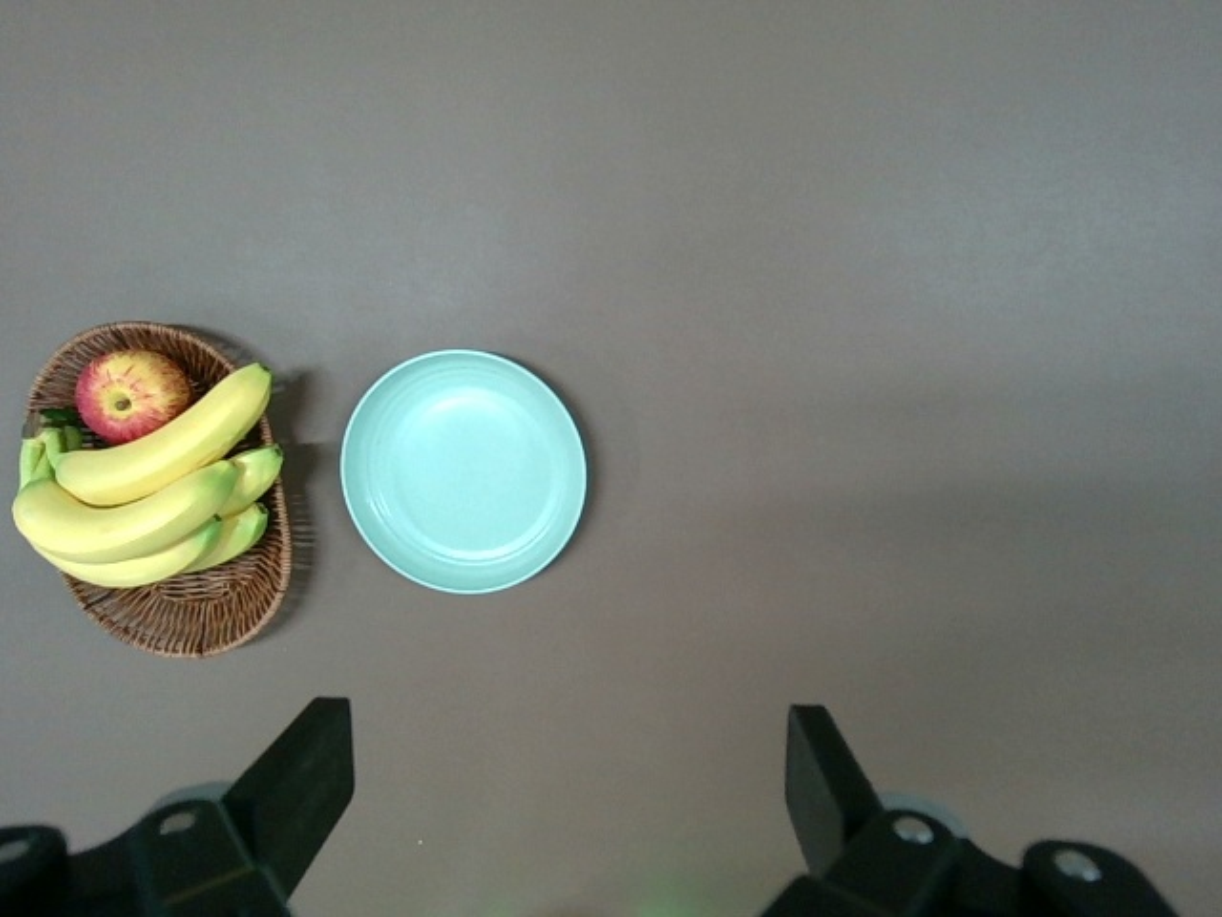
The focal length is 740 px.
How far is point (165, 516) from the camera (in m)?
0.527
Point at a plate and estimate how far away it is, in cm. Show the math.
Location: (461, 457)
Edges: (340, 471), (585, 471)
Apparent span = 585 − 340 = 245 px
Physical span ≈ 19.8 cm
Depth = focal length × physical span / apparent span = 740 × 19.8 / 245 = 59.8 cm
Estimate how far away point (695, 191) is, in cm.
56.9
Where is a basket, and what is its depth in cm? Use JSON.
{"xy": [188, 616], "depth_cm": 63.6}
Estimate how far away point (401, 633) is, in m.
0.648
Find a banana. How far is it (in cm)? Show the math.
Location: (125, 472)
Edges: (70, 492), (267, 396)
Apparent span = √((267 − 70)² + (492 − 396)²) = 219 px
Physical span ≈ 15.9 cm
Depth = focal length × physical span / apparent span = 740 × 15.9 / 219 = 53.7 cm
